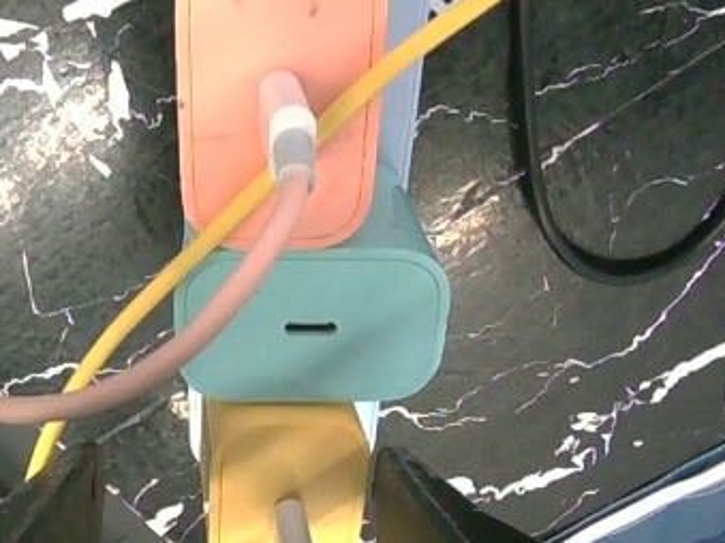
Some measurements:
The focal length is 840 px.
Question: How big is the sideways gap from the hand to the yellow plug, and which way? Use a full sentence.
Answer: Seen from the wrist camera, the yellow plug is offset from the fingertips by 0.6 centimetres right.

